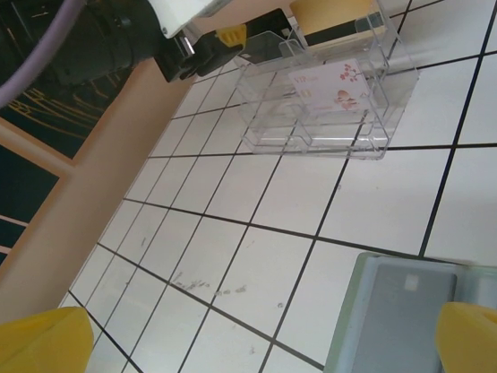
The card closer than 60 cm to the fingertips? True or false?
true
